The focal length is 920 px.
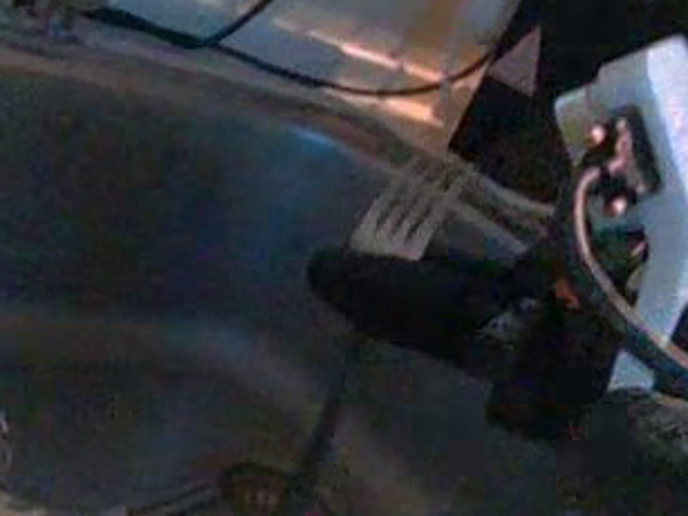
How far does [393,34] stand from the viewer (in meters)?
0.72

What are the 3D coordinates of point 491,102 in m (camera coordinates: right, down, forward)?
(0.109, -0.116, 0.736)

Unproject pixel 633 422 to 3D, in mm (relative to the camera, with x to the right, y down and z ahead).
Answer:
(29, 17, 96)

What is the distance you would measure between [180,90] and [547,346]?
329 millimetres

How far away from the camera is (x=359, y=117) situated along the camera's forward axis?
624 millimetres

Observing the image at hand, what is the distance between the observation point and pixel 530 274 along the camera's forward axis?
0.27 metres

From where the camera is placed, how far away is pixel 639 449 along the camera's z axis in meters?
0.09

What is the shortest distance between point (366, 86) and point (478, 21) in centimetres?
9.5

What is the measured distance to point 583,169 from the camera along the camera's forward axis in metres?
0.24

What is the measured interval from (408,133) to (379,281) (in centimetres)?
42.3

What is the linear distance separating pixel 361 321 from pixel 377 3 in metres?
0.45

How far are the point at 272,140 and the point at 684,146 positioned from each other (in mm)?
352

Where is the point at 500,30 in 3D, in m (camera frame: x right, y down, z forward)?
(0.115, -0.169, 0.738)

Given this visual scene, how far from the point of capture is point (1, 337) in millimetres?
512

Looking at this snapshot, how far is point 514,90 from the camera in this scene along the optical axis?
2.371ft

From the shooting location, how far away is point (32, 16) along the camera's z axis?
20.53 inches

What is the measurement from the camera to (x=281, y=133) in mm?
573

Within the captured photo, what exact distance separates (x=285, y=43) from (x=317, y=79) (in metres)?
0.04
